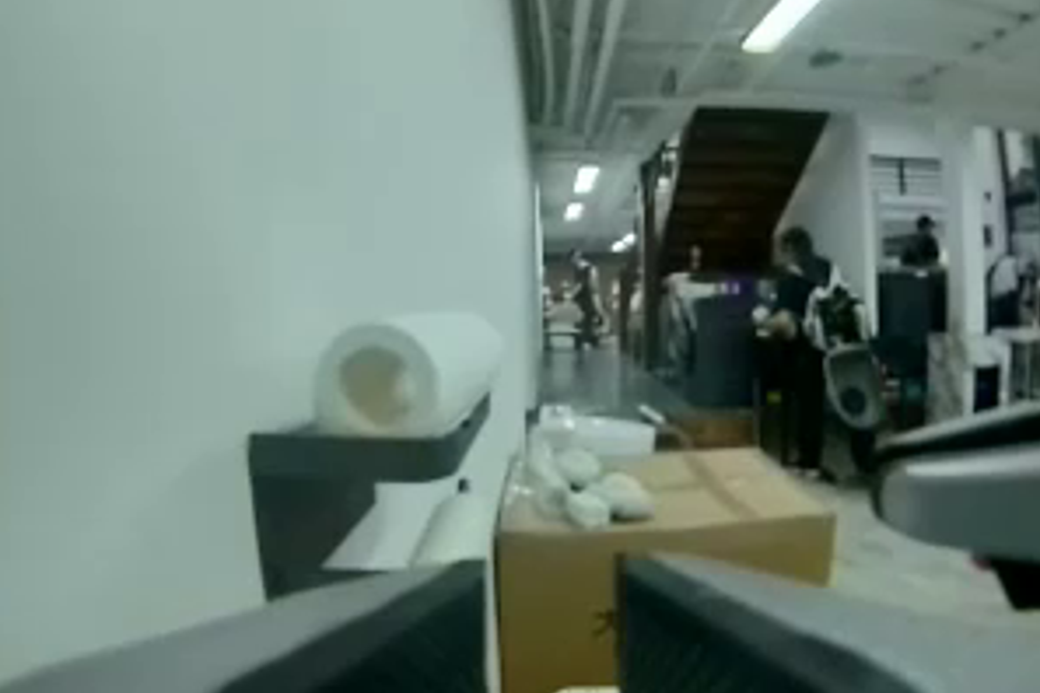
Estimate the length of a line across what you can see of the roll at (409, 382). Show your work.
Physical size ≈ 5.2 cm
Edge pixels: (409, 316), (409, 435)
Apparent size = 435 − 316 = 119 px
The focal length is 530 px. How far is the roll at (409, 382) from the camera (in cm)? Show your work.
Distance = focal length × physical size / apparent size = 530 × 5.2 / 119 = 23.2 cm
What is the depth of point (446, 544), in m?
0.268
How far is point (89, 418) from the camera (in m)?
0.127
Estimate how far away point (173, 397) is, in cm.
16.8
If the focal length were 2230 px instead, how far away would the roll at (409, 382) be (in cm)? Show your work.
Distance = focal length × physical size / apparent size = 2230 × 5.2 / 119 = 97.4 cm
